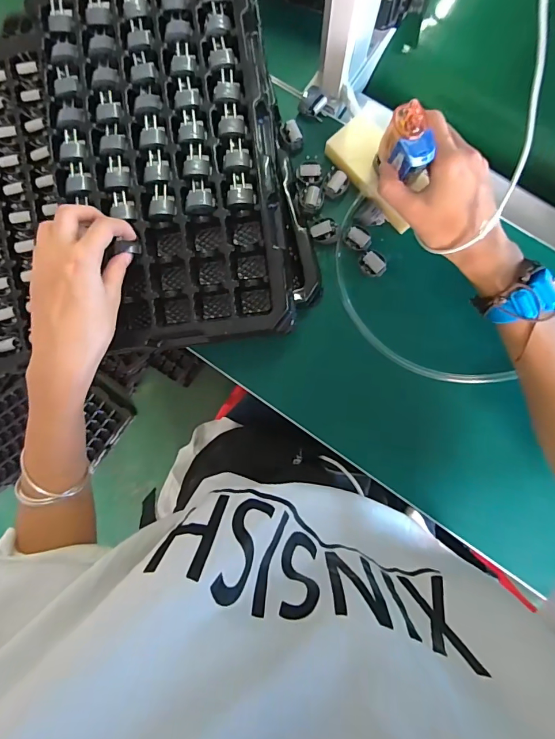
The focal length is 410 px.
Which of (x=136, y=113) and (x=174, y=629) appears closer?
(x=174, y=629)

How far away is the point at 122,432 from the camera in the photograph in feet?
3.881

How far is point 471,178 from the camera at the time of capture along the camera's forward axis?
12.49 inches

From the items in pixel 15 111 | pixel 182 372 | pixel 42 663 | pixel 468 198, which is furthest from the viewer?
pixel 182 372

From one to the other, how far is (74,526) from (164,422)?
2.582ft

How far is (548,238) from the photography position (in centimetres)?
43.8

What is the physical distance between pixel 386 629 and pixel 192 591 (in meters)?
0.116

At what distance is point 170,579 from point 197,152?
335 mm

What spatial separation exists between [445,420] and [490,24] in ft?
1.645

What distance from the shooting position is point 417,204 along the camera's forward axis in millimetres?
333

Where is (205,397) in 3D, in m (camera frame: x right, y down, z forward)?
(-0.198, 0.067, 1.107)

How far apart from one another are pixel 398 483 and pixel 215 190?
338 mm

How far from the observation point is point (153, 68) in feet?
1.117

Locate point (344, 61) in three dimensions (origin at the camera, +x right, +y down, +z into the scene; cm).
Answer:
(6.3, -29.2, 35.1)

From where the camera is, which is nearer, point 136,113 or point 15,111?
point 136,113

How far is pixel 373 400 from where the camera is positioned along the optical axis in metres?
0.442

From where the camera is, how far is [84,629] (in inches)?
9.18

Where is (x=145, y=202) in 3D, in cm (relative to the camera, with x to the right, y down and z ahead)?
(-12.1, -15.4, 34.8)

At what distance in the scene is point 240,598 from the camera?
0.911ft

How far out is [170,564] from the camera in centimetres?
26.3

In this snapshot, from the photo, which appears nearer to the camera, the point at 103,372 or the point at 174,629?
the point at 174,629

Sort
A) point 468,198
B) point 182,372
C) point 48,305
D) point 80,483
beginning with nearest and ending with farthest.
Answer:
point 48,305 < point 468,198 < point 80,483 < point 182,372

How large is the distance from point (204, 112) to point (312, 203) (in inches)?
5.22
